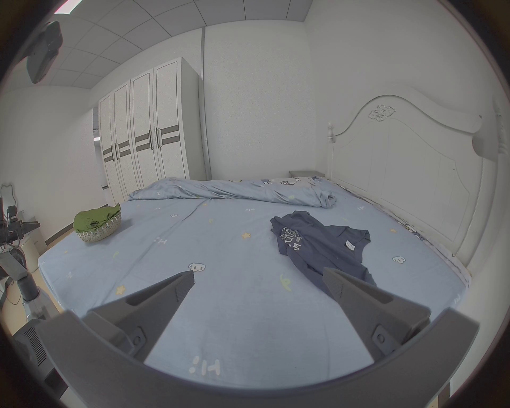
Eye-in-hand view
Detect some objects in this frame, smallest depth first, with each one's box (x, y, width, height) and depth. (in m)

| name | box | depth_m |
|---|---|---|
| navy blue t-shirt | [271, 211, 105, 85] | 0.356 |
| light blue blanket | [128, 178, 208, 30] | 0.712 |

